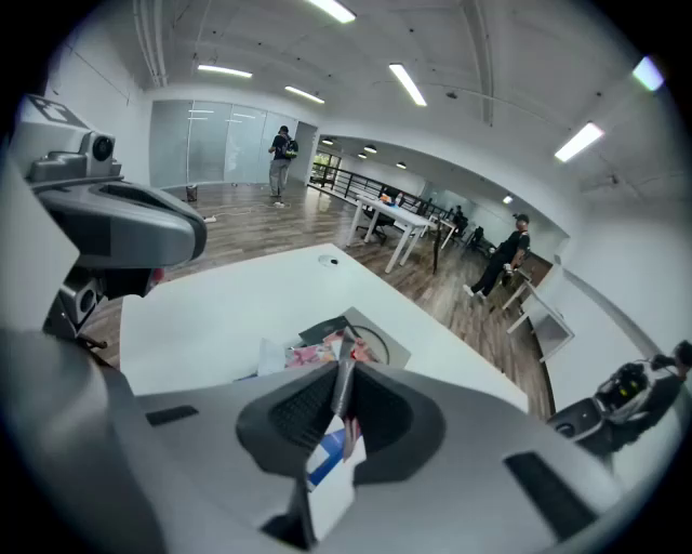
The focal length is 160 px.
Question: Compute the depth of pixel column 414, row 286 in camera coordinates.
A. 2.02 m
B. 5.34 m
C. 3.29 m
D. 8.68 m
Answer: A.

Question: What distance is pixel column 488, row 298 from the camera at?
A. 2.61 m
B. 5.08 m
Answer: A.

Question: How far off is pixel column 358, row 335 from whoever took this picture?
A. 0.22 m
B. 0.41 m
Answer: A.

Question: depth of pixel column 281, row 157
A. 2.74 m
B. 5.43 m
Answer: A.

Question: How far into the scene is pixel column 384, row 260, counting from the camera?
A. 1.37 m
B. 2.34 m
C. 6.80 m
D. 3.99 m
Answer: B.

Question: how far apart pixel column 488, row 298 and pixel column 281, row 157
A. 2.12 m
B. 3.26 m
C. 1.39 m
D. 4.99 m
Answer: D.

